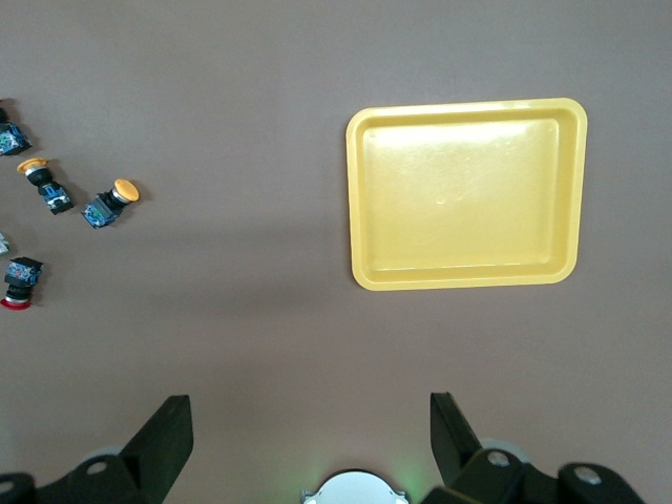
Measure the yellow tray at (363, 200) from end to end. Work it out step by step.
Physical size ≈ 33.1 cm
Edge pixels: (349, 200), (582, 190)
Size in the image = √((582 - 349)² + (200 - 190)²) = 233 px
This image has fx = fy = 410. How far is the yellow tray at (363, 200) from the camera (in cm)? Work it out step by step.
Distance from the camera = focal length · physical size / size in the image = 410 · 33.1 / 233 = 58.2 cm
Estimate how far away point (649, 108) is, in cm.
57.1
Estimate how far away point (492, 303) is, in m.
0.643
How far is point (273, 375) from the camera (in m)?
0.681
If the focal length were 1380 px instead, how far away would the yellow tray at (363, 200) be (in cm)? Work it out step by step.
Distance from the camera = focal length · physical size / size in the image = 1380 · 33.1 / 233 = 196.0 cm
